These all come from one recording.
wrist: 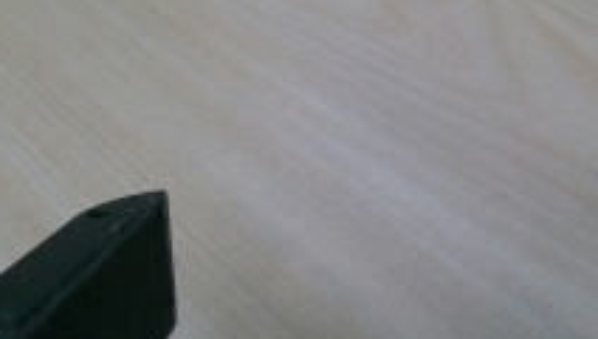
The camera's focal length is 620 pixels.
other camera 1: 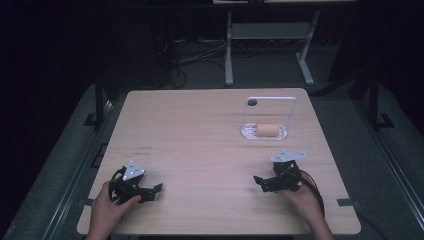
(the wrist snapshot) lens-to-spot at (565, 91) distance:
147mm
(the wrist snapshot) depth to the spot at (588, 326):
118mm
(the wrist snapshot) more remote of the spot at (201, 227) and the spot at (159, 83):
the spot at (159, 83)
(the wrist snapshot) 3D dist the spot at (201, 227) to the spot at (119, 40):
65mm
